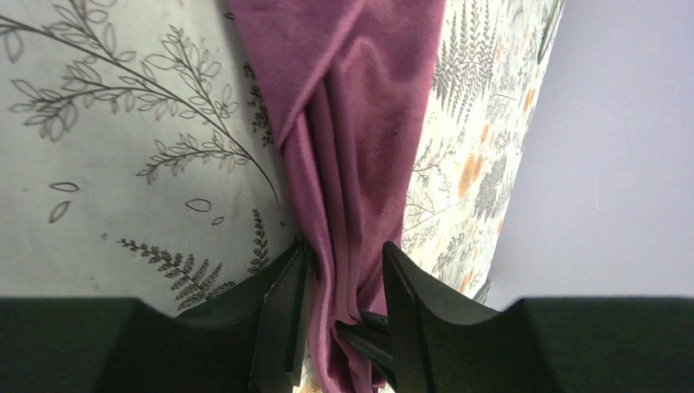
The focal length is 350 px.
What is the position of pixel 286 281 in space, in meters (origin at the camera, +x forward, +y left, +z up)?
(0.098, 0.017, -0.022)

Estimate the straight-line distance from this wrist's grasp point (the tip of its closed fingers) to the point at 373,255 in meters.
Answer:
0.03

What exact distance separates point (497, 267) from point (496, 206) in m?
0.27

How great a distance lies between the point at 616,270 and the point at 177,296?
790mm

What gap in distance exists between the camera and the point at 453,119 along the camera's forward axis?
27.4 cm

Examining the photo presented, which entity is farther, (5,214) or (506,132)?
(506,132)

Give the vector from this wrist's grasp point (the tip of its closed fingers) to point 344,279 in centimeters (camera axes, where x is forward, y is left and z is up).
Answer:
(1.0, 0.0, -1.7)

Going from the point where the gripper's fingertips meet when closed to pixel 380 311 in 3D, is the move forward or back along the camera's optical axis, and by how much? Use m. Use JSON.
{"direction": "forward", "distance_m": 0.051}

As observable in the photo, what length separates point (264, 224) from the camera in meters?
0.13

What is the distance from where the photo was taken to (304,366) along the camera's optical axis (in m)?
0.18

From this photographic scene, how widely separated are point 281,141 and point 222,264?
0.150ft

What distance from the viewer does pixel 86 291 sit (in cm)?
8.3

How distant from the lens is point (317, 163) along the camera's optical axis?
0.13 metres

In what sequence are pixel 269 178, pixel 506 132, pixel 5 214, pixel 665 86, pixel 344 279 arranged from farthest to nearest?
pixel 665 86 > pixel 506 132 > pixel 344 279 > pixel 269 178 > pixel 5 214

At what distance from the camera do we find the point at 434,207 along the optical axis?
295 millimetres

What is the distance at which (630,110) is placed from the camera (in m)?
0.61

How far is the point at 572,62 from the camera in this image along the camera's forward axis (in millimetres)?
647

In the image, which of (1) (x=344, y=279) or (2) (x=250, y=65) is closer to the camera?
(2) (x=250, y=65)

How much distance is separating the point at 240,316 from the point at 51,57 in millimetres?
62

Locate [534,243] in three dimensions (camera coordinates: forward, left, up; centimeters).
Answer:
(73.1, -38.9, -9.0)

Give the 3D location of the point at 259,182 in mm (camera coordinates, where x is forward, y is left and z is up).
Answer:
(121, 31, 6)

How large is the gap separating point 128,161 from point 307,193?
0.196 ft

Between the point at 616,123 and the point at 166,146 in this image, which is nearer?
the point at 166,146

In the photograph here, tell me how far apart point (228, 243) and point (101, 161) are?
47 millimetres

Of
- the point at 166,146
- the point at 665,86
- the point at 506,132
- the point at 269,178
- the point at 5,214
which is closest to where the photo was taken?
the point at 5,214

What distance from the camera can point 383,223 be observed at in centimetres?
17.6

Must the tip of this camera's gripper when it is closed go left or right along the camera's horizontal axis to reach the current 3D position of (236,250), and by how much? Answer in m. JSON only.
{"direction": "left", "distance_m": 0.036}
